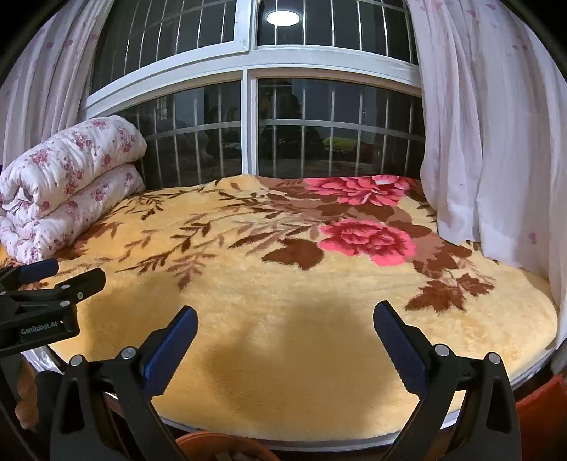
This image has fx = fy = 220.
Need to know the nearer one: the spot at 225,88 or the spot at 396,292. the spot at 396,292
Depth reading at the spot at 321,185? 68.8 centimetres
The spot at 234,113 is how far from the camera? 72.2 centimetres
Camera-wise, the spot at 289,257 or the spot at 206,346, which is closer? the spot at 206,346
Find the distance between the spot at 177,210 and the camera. 54.1 centimetres
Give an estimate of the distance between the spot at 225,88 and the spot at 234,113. 12.0 centimetres
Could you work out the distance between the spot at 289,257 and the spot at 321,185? 39.9 centimetres
